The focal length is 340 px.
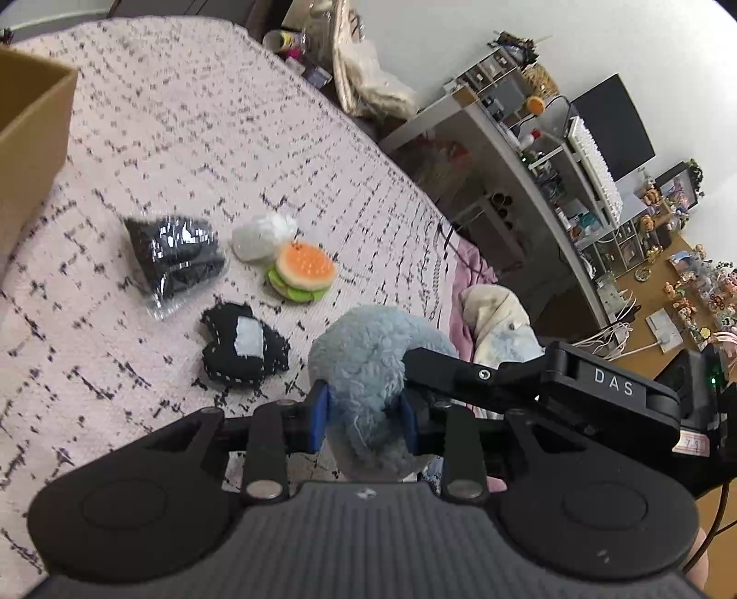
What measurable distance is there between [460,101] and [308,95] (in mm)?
294

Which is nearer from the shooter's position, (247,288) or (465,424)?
(465,424)

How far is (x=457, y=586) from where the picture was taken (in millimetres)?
37

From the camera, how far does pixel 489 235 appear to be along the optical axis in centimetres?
110.8

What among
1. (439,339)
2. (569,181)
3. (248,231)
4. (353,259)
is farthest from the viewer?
(569,181)

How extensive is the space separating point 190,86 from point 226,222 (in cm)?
22.1

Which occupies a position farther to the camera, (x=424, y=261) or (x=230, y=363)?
(x=424, y=261)

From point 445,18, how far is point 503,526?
46.60 inches

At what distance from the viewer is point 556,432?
0.078 metres

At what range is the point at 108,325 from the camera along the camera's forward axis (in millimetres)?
159

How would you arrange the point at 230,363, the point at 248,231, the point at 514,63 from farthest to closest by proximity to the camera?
1. the point at 514,63
2. the point at 248,231
3. the point at 230,363

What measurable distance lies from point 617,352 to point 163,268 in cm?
116.0

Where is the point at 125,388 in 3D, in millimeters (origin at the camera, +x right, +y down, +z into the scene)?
(-132, 44, 151)

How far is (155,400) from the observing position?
0.161 m

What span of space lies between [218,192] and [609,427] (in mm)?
318

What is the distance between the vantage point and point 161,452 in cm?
6.4

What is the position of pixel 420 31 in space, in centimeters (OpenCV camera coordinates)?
(16.9, -85.3, 79.7)

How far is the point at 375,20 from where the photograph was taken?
798 millimetres

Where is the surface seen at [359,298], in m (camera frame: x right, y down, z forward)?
(-0.006, -0.008, 0.323)

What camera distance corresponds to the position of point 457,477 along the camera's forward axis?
0.212 feet

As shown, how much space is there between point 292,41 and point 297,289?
780 millimetres

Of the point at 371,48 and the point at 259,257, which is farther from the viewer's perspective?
the point at 371,48

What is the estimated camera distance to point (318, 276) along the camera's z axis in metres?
0.263
